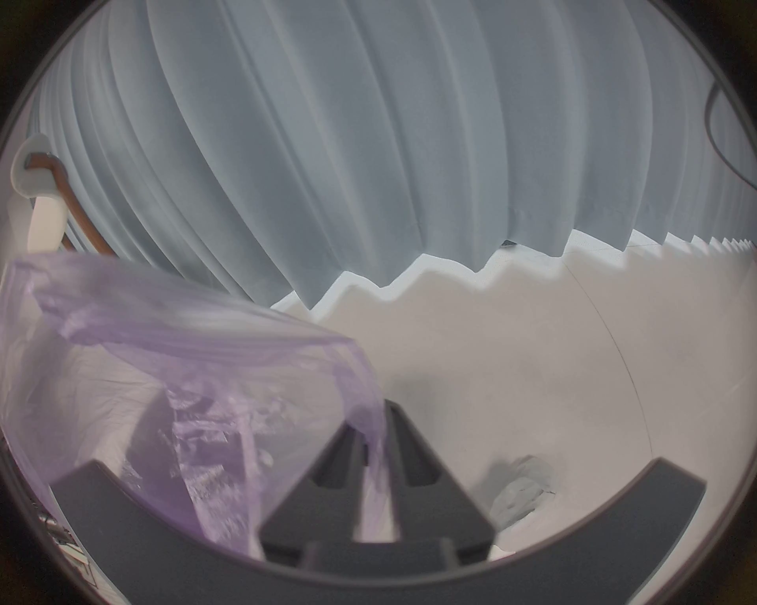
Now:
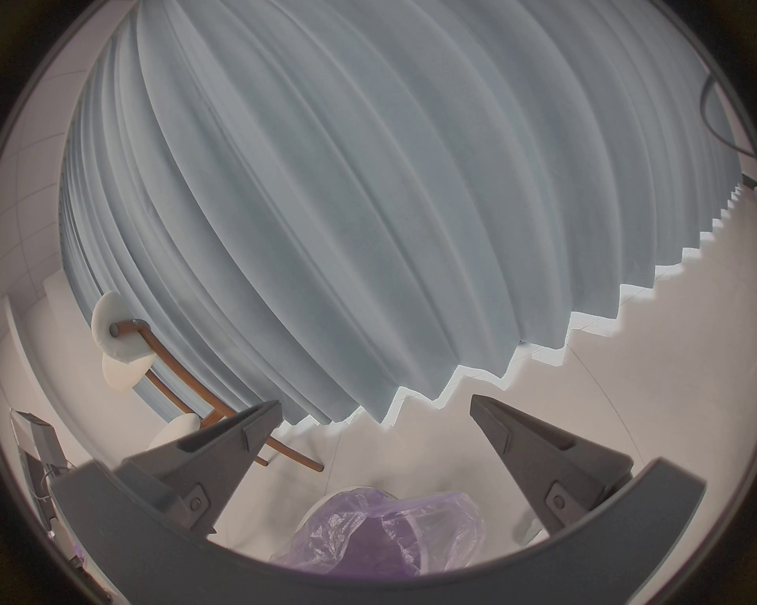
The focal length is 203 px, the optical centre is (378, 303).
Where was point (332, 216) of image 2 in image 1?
[292, 4]
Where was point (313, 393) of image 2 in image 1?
[234, 263]
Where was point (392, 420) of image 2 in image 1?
[326, 308]
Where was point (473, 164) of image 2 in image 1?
out of view
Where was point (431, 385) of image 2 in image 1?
[383, 265]
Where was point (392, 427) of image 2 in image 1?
[325, 317]
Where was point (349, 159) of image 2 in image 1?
out of view
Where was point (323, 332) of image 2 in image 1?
[246, 159]
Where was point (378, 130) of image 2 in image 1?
out of view
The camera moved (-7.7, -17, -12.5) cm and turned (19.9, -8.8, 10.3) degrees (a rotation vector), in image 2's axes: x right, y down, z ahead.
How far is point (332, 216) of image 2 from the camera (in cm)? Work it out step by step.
Match in image 1: (292, 4)
Lens distortion: too large to triangulate
Depth ≈ 36.1 cm
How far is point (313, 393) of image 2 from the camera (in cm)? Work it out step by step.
Match in image 1: (234, 263)
Lens distortion: too large to triangulate
Depth ≈ 61.2 cm
